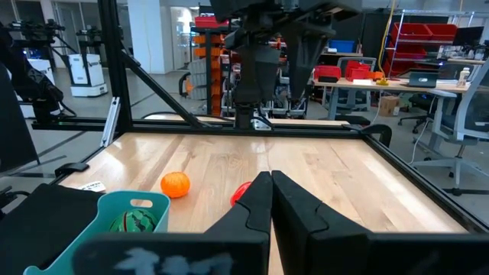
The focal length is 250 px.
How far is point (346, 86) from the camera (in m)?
2.224
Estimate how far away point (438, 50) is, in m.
3.690
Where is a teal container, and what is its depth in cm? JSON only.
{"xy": [114, 202], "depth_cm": 35.8}
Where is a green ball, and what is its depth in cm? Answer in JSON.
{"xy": [136, 221], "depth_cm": 30.5}
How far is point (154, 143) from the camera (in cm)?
67.0
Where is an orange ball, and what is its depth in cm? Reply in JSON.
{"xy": [176, 180], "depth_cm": 44.4}
